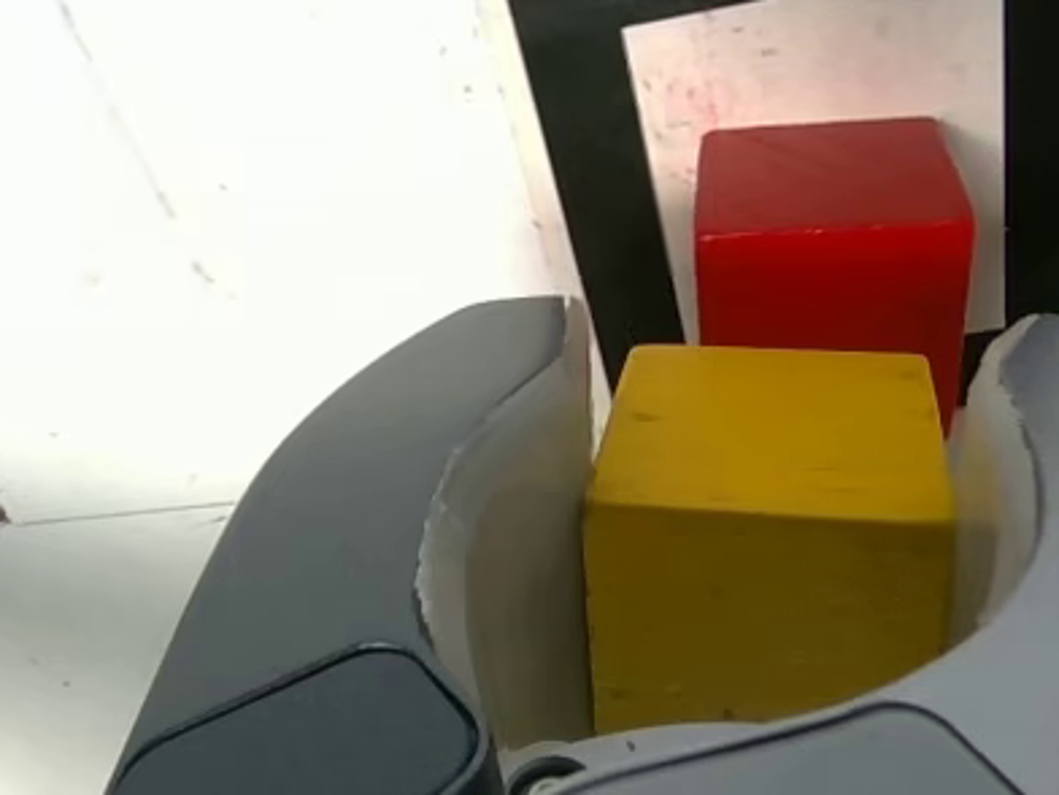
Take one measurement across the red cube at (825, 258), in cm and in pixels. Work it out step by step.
Real size ≈ 4.0 cm
Edge pixels: (696, 248), (970, 270)
Apparent size = √((970 - 696)² + (270 - 248)²) = 275 px
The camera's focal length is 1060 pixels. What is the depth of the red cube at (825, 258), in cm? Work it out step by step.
Distance from the camera = focal length · real size / apparent size = 1060 · 4.0 / 275 = 15.4 cm
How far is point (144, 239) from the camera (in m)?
0.213
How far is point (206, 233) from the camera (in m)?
0.210
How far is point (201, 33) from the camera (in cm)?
18.6
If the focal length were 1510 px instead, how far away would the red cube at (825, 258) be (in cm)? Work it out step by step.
Distance from the camera = focal length · real size / apparent size = 1510 · 4.0 / 275 = 22.0 cm
